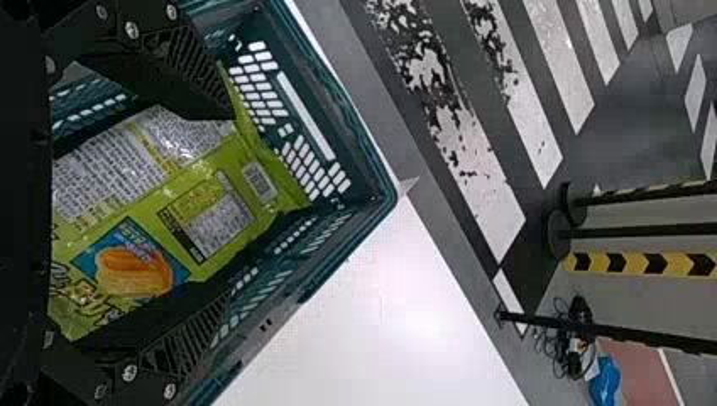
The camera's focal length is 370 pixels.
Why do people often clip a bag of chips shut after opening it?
Clipping it shut keeps out moist air so the chips stay crisp for longer.
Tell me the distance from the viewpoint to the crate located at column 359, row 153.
Around 0.30 meters.
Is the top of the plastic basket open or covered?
The top of the basket is open.
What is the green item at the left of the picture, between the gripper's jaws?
A green snack package
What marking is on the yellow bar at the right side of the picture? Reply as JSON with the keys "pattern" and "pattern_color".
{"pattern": "chevrons", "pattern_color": "black"}
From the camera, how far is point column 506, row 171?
Around 2.11 meters.
